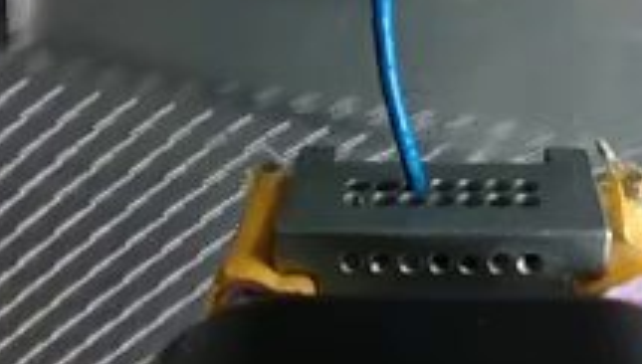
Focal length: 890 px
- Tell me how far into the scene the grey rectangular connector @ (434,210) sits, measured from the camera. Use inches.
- 4.6 in.
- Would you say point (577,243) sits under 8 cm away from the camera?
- No.
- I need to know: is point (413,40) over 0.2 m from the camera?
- Yes.
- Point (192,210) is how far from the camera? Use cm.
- 48.5 cm.
